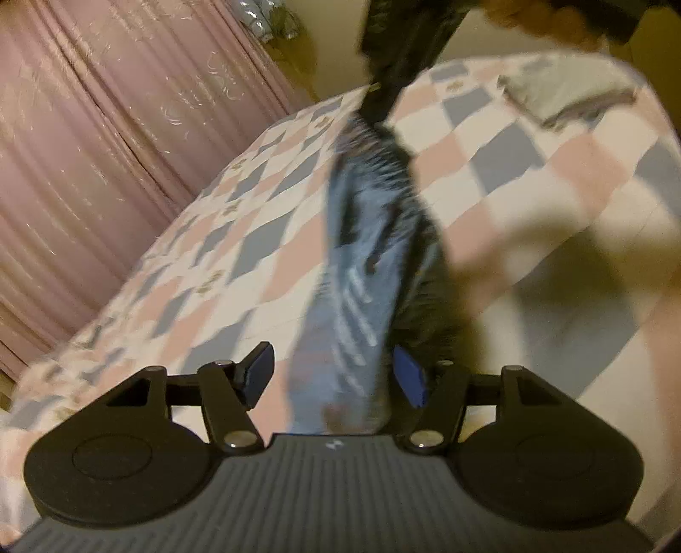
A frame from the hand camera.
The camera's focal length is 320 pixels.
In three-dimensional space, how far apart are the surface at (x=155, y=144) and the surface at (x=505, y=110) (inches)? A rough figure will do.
63 in
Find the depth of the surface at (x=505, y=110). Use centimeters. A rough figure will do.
48 cm
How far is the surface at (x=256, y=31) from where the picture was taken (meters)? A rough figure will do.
1.52 m
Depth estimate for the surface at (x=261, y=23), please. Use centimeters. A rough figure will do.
148 cm
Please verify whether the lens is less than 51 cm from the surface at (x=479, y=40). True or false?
False
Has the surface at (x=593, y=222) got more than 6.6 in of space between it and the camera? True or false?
True
